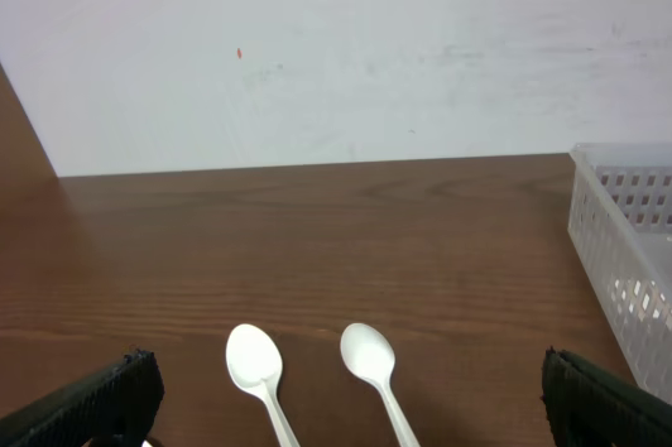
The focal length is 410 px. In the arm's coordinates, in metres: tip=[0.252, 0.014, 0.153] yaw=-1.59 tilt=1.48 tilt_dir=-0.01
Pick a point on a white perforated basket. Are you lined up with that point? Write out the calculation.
White perforated basket: pixel (660, 202)
Spot straight below the gripper: below the picture
Error right in the picture ≈ 0.285 m
Error up in the picture ≈ 0.274 m
Picture right, in the arm's axes = (cos(yaw), sin(yaw)) = (cos(-1.59), sin(-1.59)) = (-0.019, -1.000)
Picture up, in the arm's axes = (-sin(yaw), cos(yaw)) = (1.000, -0.019)
Move = error right × picture right + error up × picture up = 0.285 × (-0.019, -1.000) + 0.274 × (1.000, -0.019) = (0.269, -0.290) m
Target = tip + move = (0.252, 0.014) + (0.269, -0.290) = (0.521, -0.276) m
Length of the move = √(0.269² + (-0.290)²) = 0.396 m
Lined up (within 0.02 m)? 0.396 ≥ 0.02, so no
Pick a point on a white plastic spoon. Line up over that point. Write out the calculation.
White plastic spoon: pixel (252, 352)
Spot straight below the gripper: below the picture
Error right in the picture ≈ -0.081 m
Error up in the picture ≈ 0.146 m
Picture right, in the arm's axes = (cos(yaw), sin(yaw)) = (cos(-1.59), sin(-1.59)) = (-0.019, -1.000)
Picture up, in the arm's axes = (-sin(yaw), cos(yaw)) = (1.000, -0.019)
Move = error right × picture right + error up × picture up = -0.081 × (-0.019, -1.000) + 0.146 × (1.000, -0.019) = (0.148, 0.078) m
Target = tip + move = (0.252, 0.014) + (0.148, 0.078) = (0.400, 0.092) m
Length of the move = √(0.148² + 0.078²) = 0.167 m
Lined up to begin with (within 0.02 m)? 0.167 ≥ 0.02, so no
